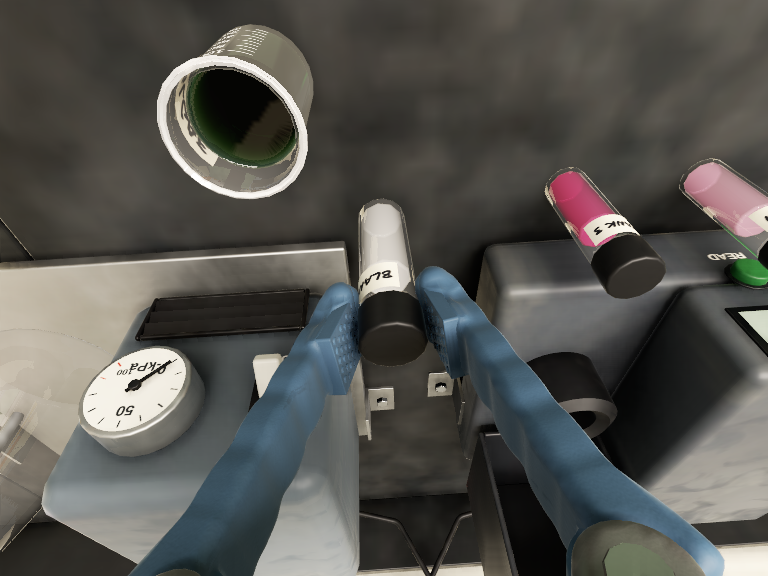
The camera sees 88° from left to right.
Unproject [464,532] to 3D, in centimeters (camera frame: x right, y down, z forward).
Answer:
(11.3, 34.3, 56.3)

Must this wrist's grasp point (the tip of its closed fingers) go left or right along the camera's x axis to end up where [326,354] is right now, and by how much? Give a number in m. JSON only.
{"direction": "left", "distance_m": 0.024}

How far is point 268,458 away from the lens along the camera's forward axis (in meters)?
0.103

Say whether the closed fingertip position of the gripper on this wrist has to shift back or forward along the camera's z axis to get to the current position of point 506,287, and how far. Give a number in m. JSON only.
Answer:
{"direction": "forward", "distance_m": 0.056}

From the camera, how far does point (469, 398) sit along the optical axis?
0.335m

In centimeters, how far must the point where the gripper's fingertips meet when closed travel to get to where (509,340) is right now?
11.4

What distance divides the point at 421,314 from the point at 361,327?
0.024 metres

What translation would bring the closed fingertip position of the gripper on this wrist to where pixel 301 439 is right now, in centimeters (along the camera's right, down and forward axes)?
(-2.8, 3.7, -5.6)

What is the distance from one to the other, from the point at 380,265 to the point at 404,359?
0.040 metres

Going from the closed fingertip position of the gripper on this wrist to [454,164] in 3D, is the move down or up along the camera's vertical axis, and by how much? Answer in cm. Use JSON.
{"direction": "up", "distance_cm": 8.2}

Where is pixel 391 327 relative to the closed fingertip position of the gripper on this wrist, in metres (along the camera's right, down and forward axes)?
(-0.001, 0.005, -0.033)

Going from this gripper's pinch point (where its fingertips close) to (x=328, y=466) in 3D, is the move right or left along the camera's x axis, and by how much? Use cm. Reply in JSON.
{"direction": "left", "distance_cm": 3.1}

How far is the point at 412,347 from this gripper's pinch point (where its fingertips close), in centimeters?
2.9

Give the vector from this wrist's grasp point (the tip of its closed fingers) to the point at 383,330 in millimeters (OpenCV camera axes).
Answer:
(-3, 6, -32)

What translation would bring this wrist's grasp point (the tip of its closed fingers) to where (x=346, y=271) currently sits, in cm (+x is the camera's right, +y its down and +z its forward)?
(-2.9, -2.0, 10.0)

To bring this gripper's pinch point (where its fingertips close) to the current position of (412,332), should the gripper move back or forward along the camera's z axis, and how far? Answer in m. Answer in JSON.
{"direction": "back", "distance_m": 0.030}

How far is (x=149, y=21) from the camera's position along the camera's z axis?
0.593 feet

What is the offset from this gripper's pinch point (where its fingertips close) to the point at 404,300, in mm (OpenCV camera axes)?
(5, -4, -24)

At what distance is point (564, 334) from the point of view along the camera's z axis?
25.6 cm
